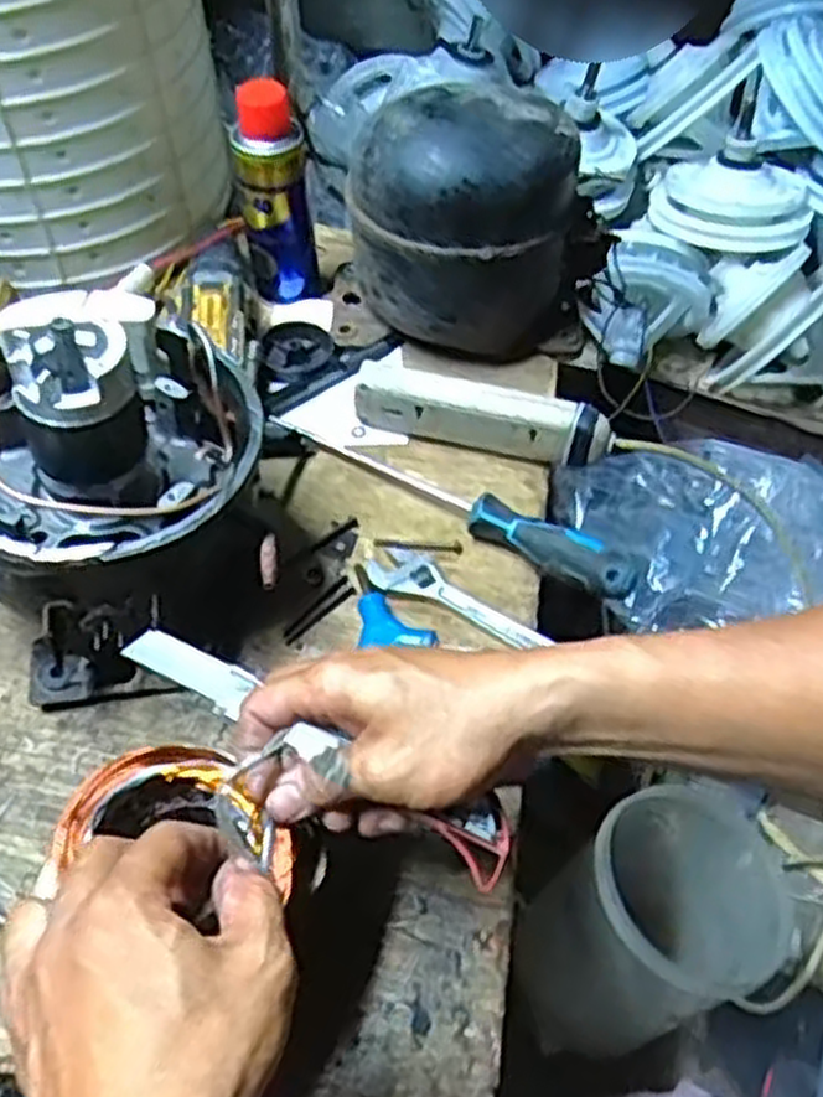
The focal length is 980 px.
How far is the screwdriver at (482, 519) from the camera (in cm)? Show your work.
Edge pixels: (271, 421), (637, 580)
Real size parallel to the image plane ~ 26.1 cm
Apparent size = sqrt((637 - 271)**2 + (580 - 421)**2) = 399 px
Distance from the camera = focal length * real size / apparent size = 980 * 26.1 / 399 = 64.1 cm
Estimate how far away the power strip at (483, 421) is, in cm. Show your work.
Edge pixels: (354, 389), (612, 442)
Real size parallel to the image plane ~ 18.2 cm
Apparent size = sqrt((612 - 354)**2 + (442 - 389)**2) = 263 px
Distance from the camera = focal length * real size / apparent size = 980 * 18.2 / 263 = 67.8 cm
